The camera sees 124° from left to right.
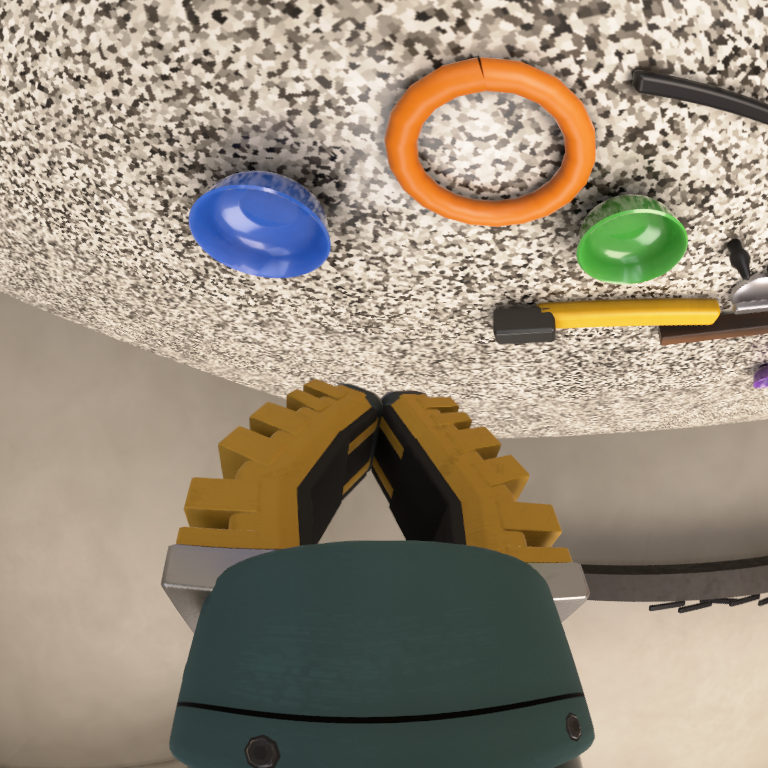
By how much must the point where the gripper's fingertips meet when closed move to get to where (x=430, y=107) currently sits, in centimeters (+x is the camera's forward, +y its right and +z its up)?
(0.0, 2.3, 13.5)

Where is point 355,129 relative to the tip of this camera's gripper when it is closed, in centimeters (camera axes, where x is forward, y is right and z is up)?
(2.9, -1.1, 14.6)

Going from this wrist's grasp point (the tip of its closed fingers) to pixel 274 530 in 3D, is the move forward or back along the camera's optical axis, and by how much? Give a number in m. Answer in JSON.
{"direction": "back", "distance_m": 0.056}

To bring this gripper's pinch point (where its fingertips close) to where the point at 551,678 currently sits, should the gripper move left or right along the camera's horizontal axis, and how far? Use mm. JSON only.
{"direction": "right", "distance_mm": 24}

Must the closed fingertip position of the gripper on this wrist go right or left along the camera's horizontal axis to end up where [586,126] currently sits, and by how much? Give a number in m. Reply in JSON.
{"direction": "right", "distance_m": 0.091}

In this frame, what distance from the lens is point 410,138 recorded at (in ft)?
0.44

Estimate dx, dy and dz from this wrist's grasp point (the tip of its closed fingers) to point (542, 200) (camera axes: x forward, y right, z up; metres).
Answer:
(0.043, 0.088, 0.118)

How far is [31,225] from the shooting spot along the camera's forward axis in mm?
189

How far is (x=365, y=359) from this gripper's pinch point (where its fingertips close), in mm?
361

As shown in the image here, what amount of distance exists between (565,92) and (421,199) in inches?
3.75

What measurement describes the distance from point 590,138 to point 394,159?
94 mm

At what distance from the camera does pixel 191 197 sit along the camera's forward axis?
19.2cm

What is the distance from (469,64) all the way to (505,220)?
0.311ft

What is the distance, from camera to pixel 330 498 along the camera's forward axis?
0.09 meters

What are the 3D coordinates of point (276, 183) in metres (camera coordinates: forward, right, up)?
(0.156, -0.055, 0.102)

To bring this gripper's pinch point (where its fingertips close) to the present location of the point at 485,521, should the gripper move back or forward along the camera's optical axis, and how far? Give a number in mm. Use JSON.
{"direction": "back", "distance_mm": 46}

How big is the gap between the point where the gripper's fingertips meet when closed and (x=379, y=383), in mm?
460

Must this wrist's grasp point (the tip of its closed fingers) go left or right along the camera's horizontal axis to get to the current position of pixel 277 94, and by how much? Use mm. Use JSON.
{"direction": "left", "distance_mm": 47}

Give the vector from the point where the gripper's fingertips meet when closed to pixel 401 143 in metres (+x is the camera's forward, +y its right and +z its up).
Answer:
(0.021, 0.011, 0.130)

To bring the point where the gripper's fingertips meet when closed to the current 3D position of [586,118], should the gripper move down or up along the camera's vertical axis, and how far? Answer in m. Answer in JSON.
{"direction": "up", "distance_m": 0.134}
